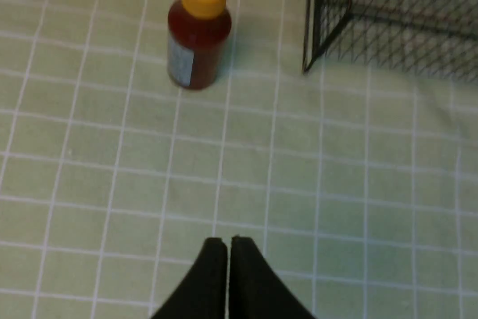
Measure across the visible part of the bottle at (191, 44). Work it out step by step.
Real size ≈ 4.6 cm
Edges: (168, 44), (224, 44)
Apparent size = 224 - 168 = 56 px
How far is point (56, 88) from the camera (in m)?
0.38
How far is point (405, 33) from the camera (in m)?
0.45
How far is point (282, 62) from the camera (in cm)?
41.8
